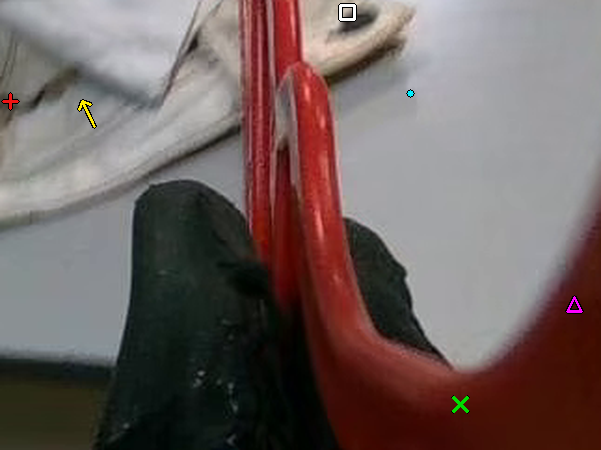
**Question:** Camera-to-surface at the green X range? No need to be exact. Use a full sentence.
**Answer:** The depth at the surface at the green X is 7 cm.

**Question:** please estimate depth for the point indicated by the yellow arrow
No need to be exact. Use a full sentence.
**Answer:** From the viewpoint of this photo, the point indicated by the yellow arrow is 29 cm away.

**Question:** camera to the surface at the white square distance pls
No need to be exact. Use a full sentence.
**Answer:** The picture puts the surface at the white square at a depth of 33 cm.

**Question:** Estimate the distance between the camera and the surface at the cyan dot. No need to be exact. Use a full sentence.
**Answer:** The depth of the surface at the cyan dot is 30 cm.

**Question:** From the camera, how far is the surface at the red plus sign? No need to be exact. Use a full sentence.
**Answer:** The distance between the camera and the surface at the red plus sign comes out to 29 cm.

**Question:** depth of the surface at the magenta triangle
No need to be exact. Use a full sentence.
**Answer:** From where the picture was taken, the surface at the magenta triangle is about 7 cm away.

